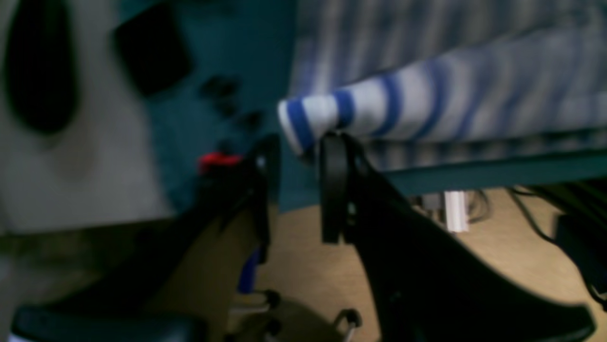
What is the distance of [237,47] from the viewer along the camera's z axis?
17.1cm

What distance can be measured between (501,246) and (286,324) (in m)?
0.94

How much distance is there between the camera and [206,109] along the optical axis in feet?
0.62

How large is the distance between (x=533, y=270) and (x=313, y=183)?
3.904 feet

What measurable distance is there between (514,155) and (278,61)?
0.16 meters

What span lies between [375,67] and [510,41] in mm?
72

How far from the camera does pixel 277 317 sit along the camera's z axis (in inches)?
45.99

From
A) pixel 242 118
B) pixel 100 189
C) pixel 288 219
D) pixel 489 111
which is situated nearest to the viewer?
pixel 489 111

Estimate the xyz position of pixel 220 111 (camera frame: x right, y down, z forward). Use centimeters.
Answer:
(-6.4, -4.5, 18.7)

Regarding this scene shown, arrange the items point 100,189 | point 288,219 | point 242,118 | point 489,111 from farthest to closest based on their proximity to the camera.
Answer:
point 288,219 → point 100,189 → point 242,118 → point 489,111

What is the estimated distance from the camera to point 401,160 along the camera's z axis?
0.17 meters

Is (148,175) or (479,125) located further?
(148,175)

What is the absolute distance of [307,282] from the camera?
3.754ft

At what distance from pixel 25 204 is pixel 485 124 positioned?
41.1 cm

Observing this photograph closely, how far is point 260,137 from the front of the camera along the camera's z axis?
18.8 cm

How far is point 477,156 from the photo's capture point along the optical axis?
6.44 inches

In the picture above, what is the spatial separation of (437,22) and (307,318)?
124.4cm

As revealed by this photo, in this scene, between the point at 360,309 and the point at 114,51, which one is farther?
the point at 360,309

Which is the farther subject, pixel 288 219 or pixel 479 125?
pixel 288 219

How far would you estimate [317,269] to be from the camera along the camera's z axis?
111.5 cm

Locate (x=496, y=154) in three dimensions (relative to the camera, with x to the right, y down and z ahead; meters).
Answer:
(0.118, -0.012, 0.161)

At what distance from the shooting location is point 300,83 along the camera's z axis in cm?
17.0

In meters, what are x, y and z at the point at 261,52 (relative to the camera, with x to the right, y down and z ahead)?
(-0.031, -0.080, 0.169)
